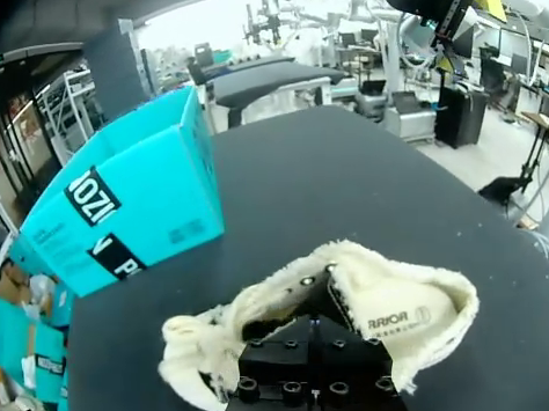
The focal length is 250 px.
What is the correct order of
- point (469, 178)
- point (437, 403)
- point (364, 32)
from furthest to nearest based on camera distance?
point (364, 32) → point (469, 178) → point (437, 403)

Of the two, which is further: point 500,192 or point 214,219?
point 500,192

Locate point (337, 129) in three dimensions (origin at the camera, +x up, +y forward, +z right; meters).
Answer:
(0.175, 0.521, 0.137)

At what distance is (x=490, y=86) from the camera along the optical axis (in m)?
2.34

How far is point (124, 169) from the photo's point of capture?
0.735 feet

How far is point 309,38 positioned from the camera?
390.6 centimetres

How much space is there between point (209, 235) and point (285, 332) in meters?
0.24

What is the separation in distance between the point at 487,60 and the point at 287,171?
4243 mm

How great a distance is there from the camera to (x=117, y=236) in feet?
0.86

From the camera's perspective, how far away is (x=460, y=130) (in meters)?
1.60

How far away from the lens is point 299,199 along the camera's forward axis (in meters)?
0.35

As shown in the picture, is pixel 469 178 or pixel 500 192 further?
pixel 469 178

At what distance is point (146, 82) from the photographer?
4.157ft

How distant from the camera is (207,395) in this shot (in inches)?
5.11

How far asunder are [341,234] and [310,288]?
150 millimetres

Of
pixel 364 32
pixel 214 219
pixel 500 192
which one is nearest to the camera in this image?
pixel 214 219

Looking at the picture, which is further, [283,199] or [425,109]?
[425,109]

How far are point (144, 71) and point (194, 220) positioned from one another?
150.9cm

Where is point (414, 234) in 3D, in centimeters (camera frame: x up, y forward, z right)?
(-3.2, 25.5, 16.4)

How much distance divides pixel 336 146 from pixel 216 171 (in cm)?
23.6

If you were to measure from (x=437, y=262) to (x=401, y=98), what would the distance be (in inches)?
74.54

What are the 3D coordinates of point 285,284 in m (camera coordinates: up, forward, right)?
(-0.048, 0.145, 0.006)

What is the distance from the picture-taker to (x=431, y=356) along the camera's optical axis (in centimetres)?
11.0
